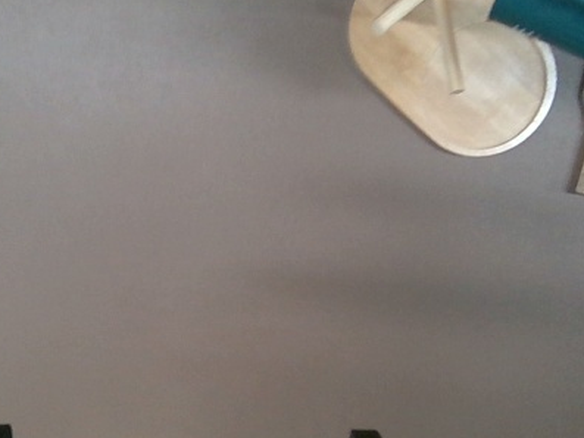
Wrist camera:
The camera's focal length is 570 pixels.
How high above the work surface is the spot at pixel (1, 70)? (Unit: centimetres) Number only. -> 0.0
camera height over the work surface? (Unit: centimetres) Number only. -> 59.3
